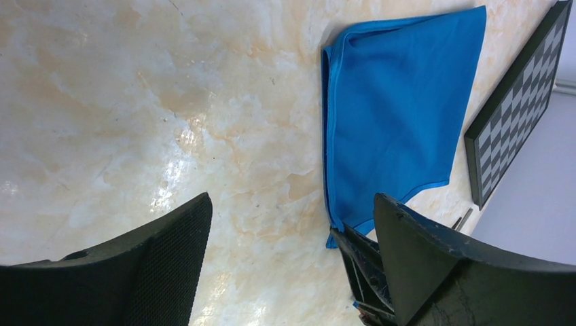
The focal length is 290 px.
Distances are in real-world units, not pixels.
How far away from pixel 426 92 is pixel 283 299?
0.923ft

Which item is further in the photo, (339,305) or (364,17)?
(339,305)

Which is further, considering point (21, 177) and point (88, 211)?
point (88, 211)

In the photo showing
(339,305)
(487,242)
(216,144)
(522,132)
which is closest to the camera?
(216,144)

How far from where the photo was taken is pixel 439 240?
0.087 metres

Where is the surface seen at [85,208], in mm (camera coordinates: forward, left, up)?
(156, 112, -24)

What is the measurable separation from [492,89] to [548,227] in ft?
1.728

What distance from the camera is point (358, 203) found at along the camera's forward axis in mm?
328

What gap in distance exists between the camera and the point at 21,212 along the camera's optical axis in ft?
0.456

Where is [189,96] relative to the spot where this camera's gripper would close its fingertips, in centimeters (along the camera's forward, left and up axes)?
(2.0, 6.0, 5.8)

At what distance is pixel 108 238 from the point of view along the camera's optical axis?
0.171 metres

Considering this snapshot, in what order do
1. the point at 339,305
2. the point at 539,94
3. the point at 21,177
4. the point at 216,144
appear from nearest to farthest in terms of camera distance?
the point at 21,177 → the point at 216,144 → the point at 339,305 → the point at 539,94

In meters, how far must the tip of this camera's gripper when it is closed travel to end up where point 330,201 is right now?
0.148

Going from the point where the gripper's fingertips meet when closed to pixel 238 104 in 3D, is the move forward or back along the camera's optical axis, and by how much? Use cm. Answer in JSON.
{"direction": "forward", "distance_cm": 4.3}

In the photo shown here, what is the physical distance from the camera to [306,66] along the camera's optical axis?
0.216m

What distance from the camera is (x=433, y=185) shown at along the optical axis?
434 millimetres

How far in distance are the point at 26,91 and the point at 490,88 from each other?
0.565 metres

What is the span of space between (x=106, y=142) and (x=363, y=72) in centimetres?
19.6

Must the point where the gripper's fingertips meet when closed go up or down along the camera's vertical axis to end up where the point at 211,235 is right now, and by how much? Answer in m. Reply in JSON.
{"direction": "down", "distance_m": 0.035}

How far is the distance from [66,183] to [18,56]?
61 mm

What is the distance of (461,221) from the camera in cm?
68.9

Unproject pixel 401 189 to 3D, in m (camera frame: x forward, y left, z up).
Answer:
(0.386, -0.144, -0.034)

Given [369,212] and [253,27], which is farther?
[369,212]

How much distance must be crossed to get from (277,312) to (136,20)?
0.997 feet

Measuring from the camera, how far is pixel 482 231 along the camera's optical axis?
0.855 m

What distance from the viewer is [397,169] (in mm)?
358

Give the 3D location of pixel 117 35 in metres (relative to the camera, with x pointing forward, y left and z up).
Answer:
(0.136, 0.082, 0.060)
